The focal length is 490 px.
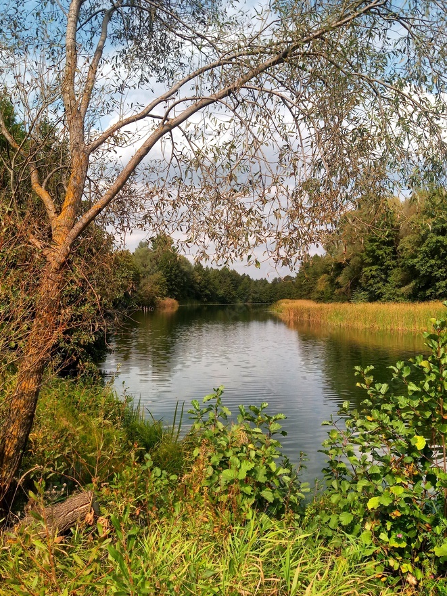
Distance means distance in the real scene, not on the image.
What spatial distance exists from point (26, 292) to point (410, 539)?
3.65 metres

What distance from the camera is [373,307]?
1293 inches

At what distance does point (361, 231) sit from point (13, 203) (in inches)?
119

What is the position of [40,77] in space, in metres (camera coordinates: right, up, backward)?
(-1.66, 2.00, -4.47)

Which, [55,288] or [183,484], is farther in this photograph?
[183,484]

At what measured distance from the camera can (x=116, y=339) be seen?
25.9m

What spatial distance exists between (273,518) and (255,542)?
2.38ft

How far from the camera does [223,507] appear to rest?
414cm

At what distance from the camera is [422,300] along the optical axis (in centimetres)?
4388

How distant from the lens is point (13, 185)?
437cm

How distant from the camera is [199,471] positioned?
4.79 metres

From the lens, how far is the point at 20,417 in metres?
4.00

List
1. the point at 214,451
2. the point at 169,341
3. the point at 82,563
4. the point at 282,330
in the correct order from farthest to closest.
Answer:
the point at 282,330
the point at 169,341
the point at 214,451
the point at 82,563

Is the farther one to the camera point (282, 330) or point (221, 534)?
point (282, 330)

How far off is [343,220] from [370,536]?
8.51ft

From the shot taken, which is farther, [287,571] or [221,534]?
[221,534]

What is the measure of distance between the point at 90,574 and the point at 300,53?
4.65 meters

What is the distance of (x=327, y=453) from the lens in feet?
13.6

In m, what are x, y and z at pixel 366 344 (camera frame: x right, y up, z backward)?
(6.94, -2.27, -23.99)

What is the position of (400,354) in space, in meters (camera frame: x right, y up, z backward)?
(7.17, -2.31, -20.15)

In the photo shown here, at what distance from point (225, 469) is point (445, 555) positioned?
1.77 meters

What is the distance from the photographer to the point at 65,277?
4.76m

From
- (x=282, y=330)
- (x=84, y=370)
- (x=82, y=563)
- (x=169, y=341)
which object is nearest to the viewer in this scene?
(x=82, y=563)
